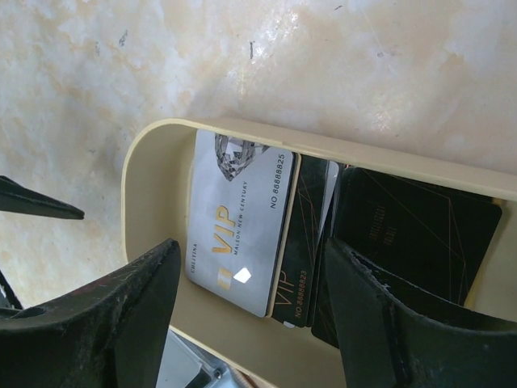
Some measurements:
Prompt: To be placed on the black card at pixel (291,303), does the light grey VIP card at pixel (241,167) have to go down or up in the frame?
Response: down

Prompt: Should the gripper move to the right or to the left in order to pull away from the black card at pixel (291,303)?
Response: left

